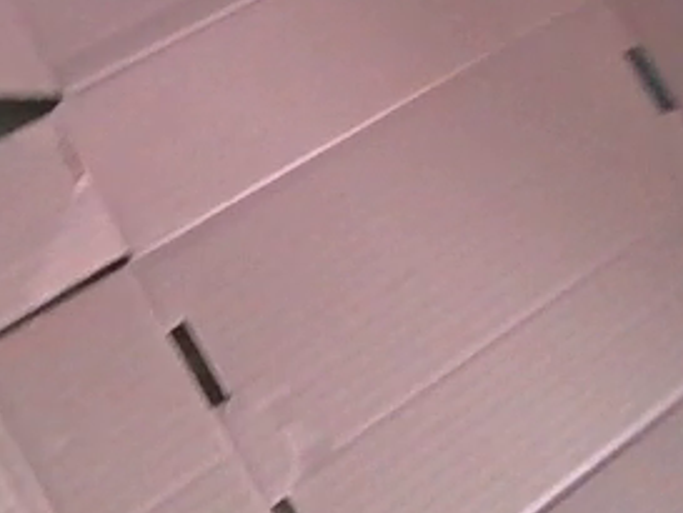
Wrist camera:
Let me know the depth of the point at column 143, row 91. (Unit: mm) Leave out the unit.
233

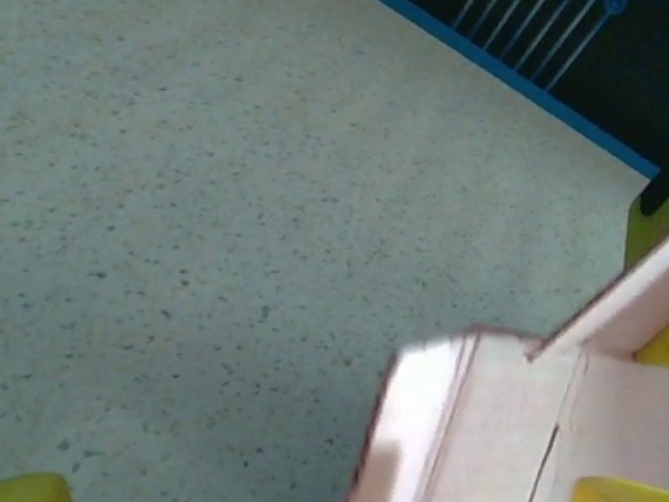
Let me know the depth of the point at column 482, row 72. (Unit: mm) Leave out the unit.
602

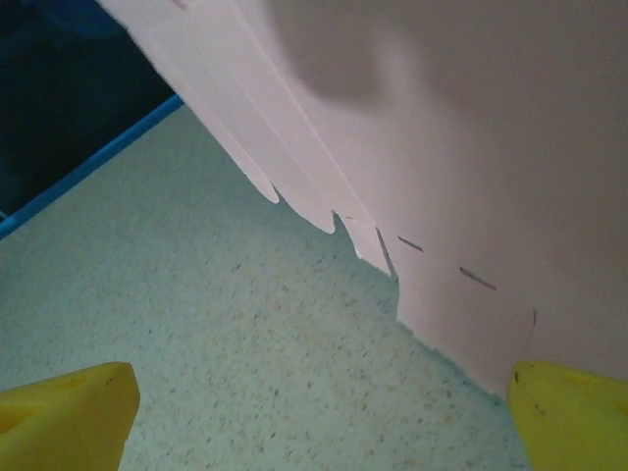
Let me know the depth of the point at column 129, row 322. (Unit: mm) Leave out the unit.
388

